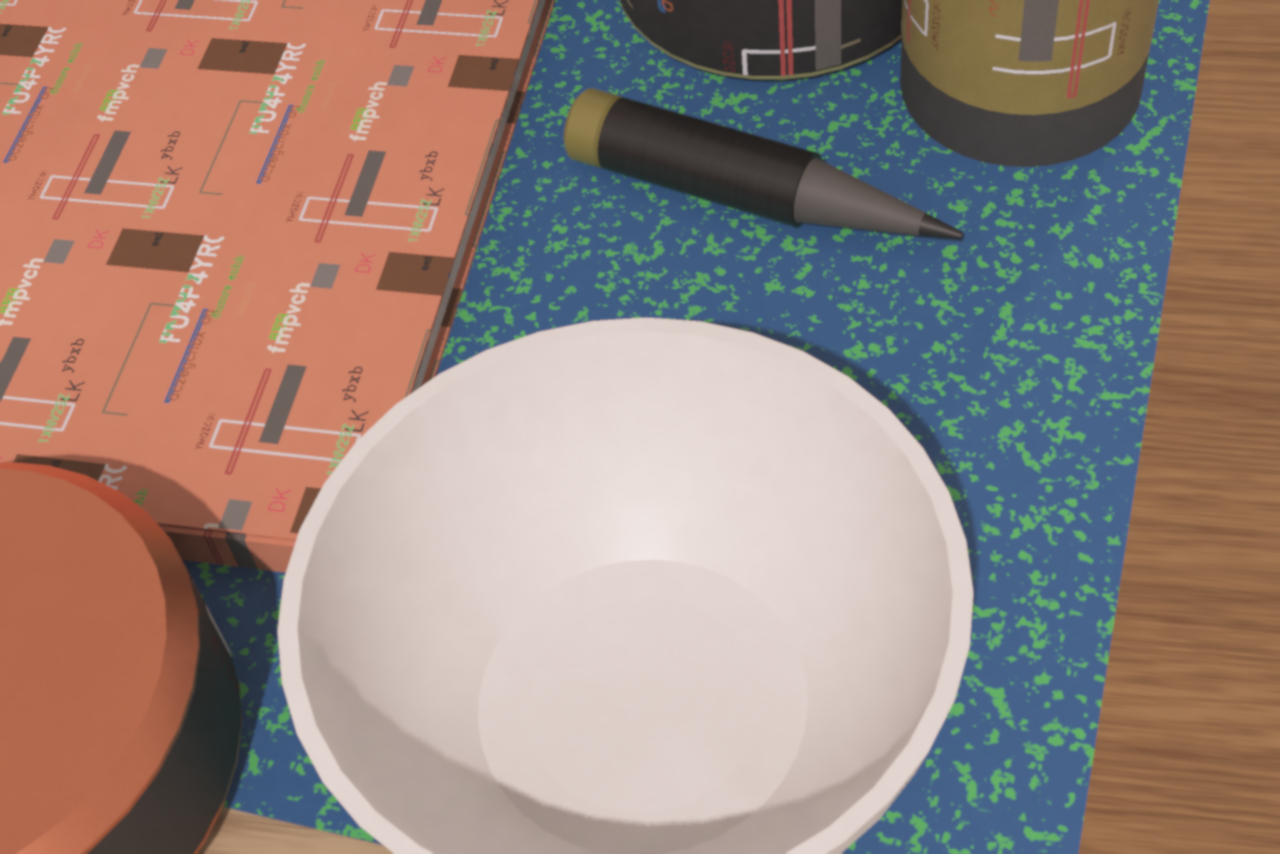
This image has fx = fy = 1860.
<question>depth from camera for the marker at pixel (732, 168)
(Unit: centimetres) Use a full sentence.</question>
<answer>Measured from the camera, the marker at pixel (732, 168) is 37.2 cm away.</answer>
<question>Is the bowl at pixel (627, 602) more distant from the camera than 17 cm?</question>
<answer>Yes.</answer>
<question>Work out how far the bowl at pixel (627, 602) is from the spot at pixel (473, 486). (Unit: centimetres) Use a full sentence.</question>
<answer>The Euclidean distance from the bowl at pixel (627, 602) to the spot at pixel (473, 486) measures 3.4 cm.</answer>
<question>distance from the spot at pixel (1205, 400) to the spot at pixel (289, 273), in centimetres? Use a full sentence.</question>
<answer>The distance separating the spot at pixel (1205, 400) and the spot at pixel (289, 273) is roughly 87.0 cm.</answer>
<question>what depth is the spot at pixel (92, 315) at
(Unit: centimetres) Use a full sentence.</question>
<answer>In this image, the depth of the spot at pixel (92, 315) is roughly 36.8 cm.</answer>
<question>Can you tell me whether the spot at pixel (511, 303) or the spot at pixel (473, 486) is closer to the camera? Use a full sentence.</question>
<answer>Of the spot at pixel (511, 303) and the spot at pixel (473, 486), nearest the camera position is the spot at pixel (473, 486).</answer>
<question>Is the spot at pixel (289, 273) nearer than 78 cm to the camera or not?</question>
<answer>Yes.</answer>
